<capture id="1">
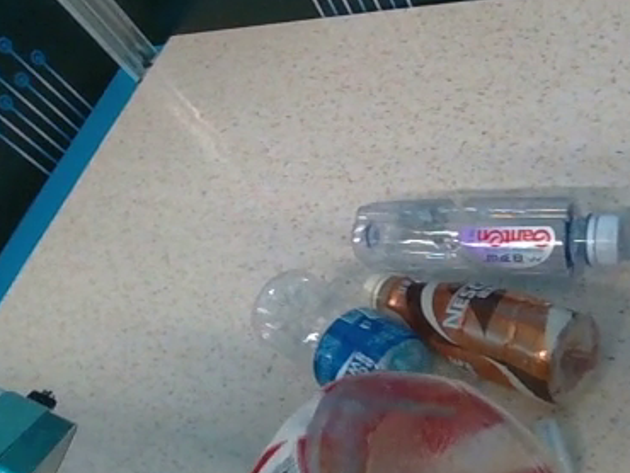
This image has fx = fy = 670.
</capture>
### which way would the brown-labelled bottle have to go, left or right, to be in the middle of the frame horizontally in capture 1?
left

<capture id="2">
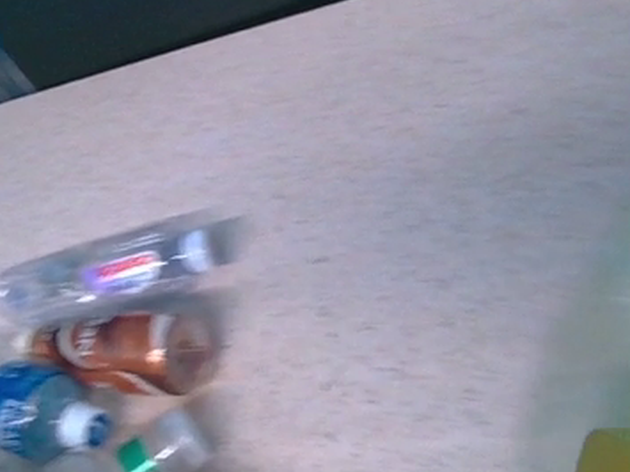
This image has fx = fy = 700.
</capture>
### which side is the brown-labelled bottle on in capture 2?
left

